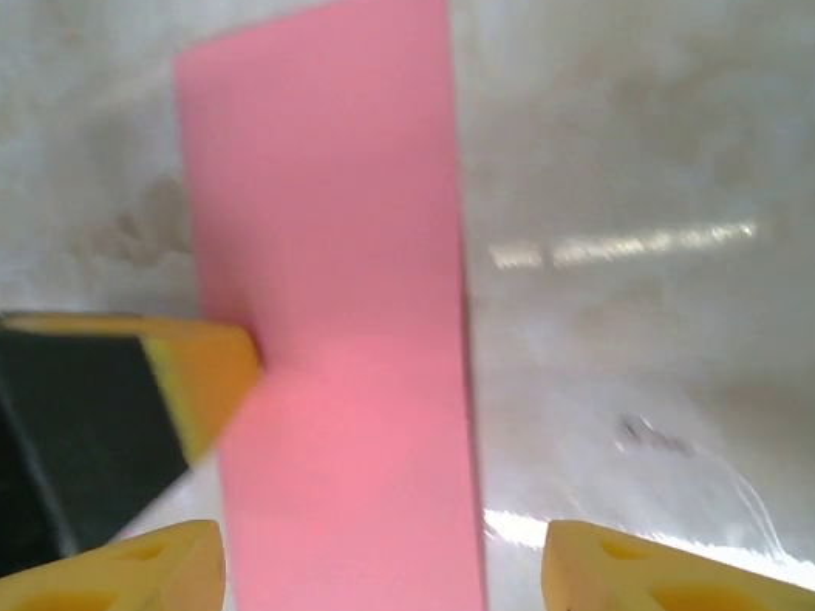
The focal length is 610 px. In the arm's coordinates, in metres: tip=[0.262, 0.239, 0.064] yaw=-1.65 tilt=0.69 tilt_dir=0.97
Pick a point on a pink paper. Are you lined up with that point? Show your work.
Pink paper: at (320, 119)
Spot straight below the gripper: (523, 449)
Offset right in the picture ≈ -0.055 m
Offset up in the picture ≈ 0.078 m
Picture right, in the arm's axes = (cos(yaw), sin(yaw)) = (cos(-1.65), sin(-1.65)) = (-0.079, -0.997)
Picture up, in the arm's axes = (-sin(yaw), cos(yaw)) = (0.997, -0.079)
Move = offset right × picture right + offset up × picture up = -0.055 × (-0.079, -0.997) + 0.078 × (0.997, -0.079) = (0.082, 0.049) m
New position = tip + move = (0.262, 0.239) + (0.082, 0.049) = (0.344, 0.288) m
Length of the move = √(0.082² + 0.049²) = 0.096 m
Lined up (within 0.02 m)? 0.096 ≥ 0.02, so no
